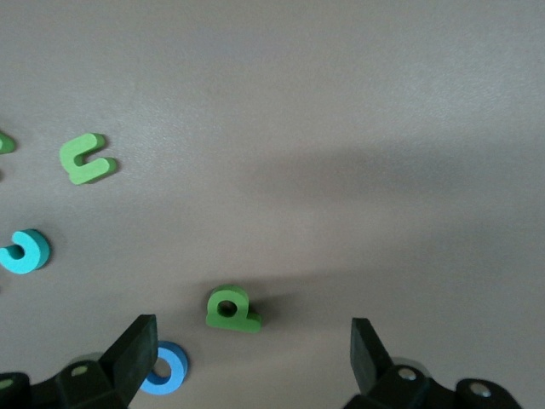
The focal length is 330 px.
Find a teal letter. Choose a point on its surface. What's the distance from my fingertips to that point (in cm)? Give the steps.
Where the fingertips would meet: at (254, 332), depth ≈ 16.4 cm
Teal letter: at (26, 250), depth ≈ 18.6 cm
Ahead = object depth - fingertip depth = 18.6 - 16.4 = 2.2 cm
Right of the fingertips ≈ -13.1 cm
Down from the fingertips ≈ -3.8 cm
Distance = √(ahead² + right² + down²) = √(2.2² + (-13.1)² + (-3.8)²) = 13.8 cm
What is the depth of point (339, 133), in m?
0.185
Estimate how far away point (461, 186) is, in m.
0.190
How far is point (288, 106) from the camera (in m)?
0.182
